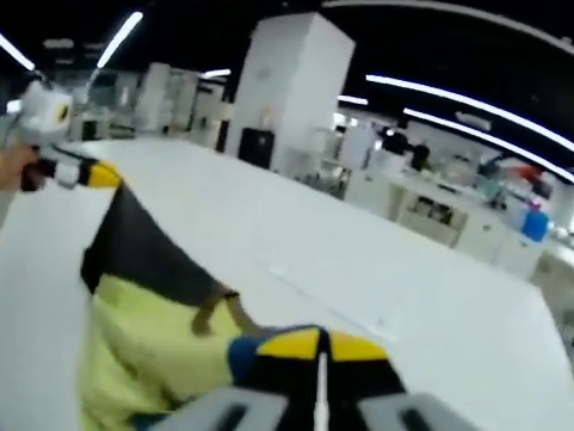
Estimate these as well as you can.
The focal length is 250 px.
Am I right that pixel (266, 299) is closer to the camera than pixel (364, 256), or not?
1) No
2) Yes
2

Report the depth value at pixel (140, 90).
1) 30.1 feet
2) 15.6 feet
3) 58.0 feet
2

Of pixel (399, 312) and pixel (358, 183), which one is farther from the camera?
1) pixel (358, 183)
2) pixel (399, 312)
1

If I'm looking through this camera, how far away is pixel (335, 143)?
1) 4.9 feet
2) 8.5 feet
2

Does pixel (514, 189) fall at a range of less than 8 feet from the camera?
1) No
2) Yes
1

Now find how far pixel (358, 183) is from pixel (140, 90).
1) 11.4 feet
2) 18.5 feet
2

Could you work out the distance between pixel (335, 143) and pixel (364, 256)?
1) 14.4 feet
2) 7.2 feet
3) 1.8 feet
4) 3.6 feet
2

